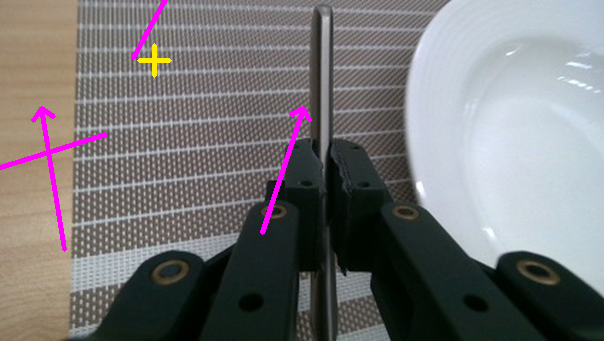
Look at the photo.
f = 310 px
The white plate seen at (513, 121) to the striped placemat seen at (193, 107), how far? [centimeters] 16.2 centimeters
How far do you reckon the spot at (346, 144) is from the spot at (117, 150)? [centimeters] 9.1 centimeters
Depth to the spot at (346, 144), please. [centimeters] 10.7 centimeters
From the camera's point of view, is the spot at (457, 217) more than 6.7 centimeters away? yes
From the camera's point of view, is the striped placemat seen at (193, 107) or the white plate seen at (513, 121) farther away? the white plate
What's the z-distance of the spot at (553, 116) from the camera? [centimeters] 17.1 centimeters
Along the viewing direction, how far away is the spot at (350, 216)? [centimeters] 8.3 centimeters
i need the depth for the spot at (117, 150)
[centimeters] 12.3 centimeters
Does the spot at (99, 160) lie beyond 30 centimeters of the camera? no
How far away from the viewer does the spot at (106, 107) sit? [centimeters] 12.7 centimeters
